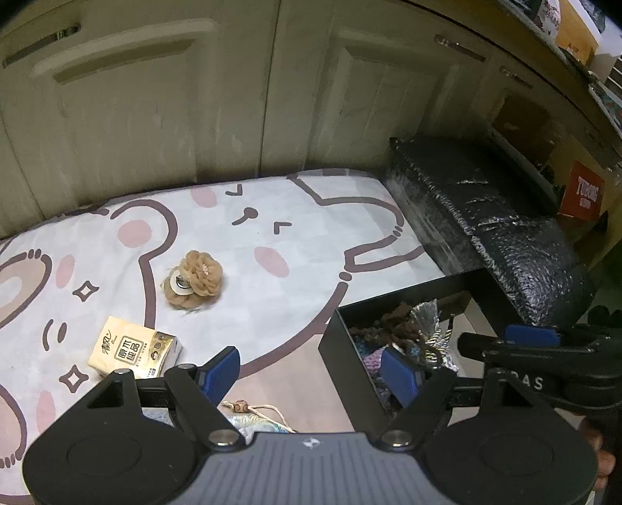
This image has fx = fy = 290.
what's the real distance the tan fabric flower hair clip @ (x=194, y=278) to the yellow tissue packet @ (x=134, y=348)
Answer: About 0.084 m.
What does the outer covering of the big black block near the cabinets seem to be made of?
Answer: It seems to be shiny plastic wrap.
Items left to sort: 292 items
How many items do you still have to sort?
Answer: 292 items
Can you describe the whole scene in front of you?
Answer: You are looking at a surface covered by a pale mat with cartoon animals, with a small yellow packet and a tan fabric flower lying on it. An open dark box of assorted small items sits to the right, partly behind your black gripper with blue pads. Behind them are cream cabinet doors and a large black wrapped block.
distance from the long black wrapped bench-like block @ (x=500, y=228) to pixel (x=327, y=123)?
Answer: About 0.271 m.
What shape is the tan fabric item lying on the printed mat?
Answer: It is shaped like a round, ruffled flower.
